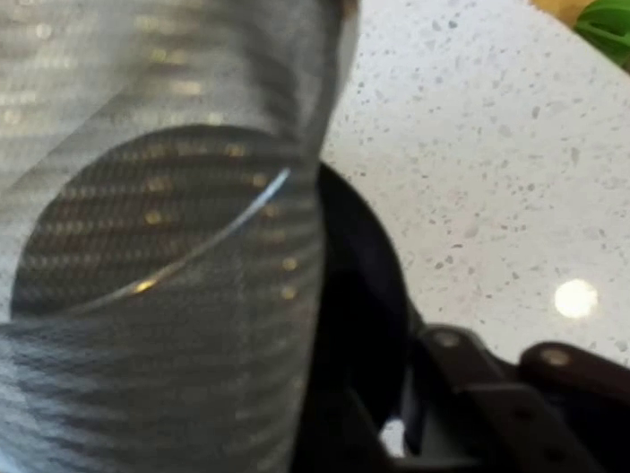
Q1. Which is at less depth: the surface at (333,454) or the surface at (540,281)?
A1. the surface at (333,454)

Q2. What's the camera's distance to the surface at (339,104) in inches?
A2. 11 inches

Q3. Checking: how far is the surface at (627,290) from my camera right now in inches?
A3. 12 inches

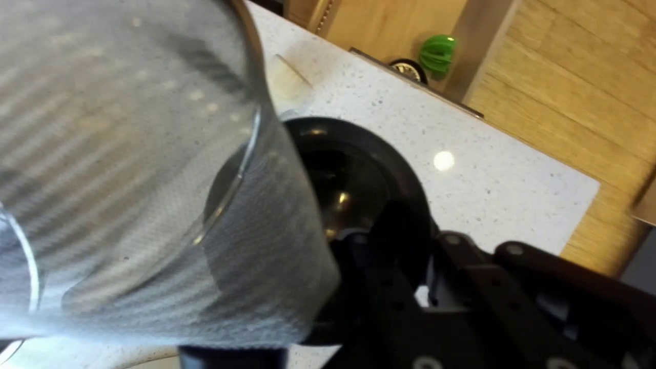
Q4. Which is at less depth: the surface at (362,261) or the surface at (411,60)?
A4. the surface at (362,261)

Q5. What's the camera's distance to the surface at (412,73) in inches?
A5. 24 inches

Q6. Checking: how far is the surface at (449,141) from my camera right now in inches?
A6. 14 inches

